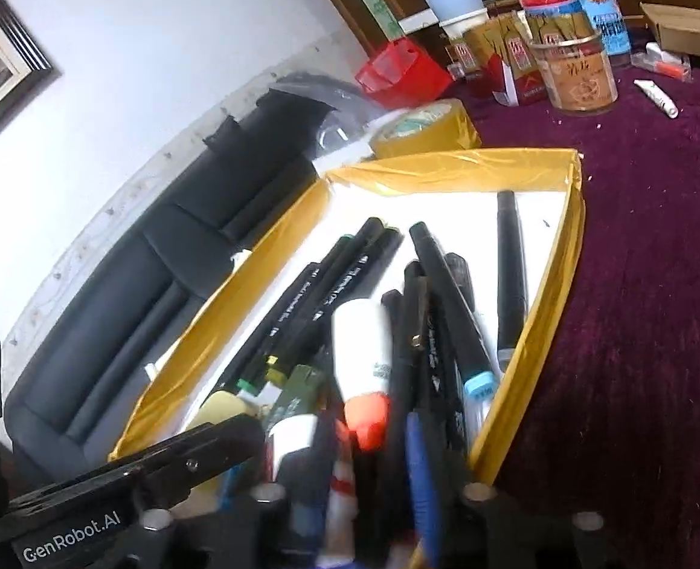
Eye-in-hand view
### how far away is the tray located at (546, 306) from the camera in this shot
around 0.139 m

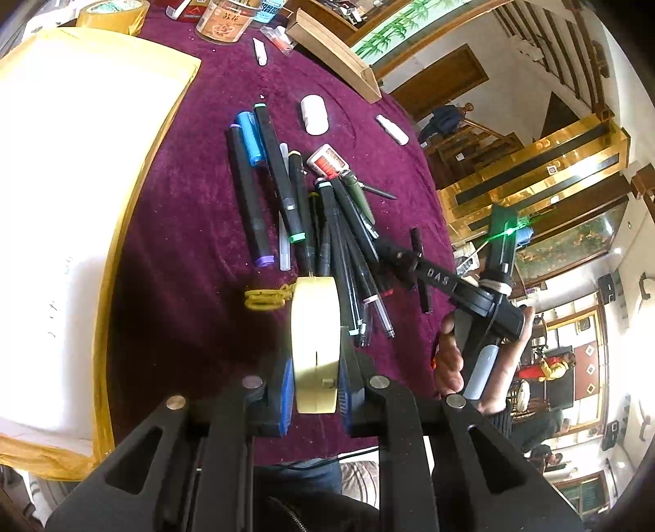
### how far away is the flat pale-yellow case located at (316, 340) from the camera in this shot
around 0.097 m

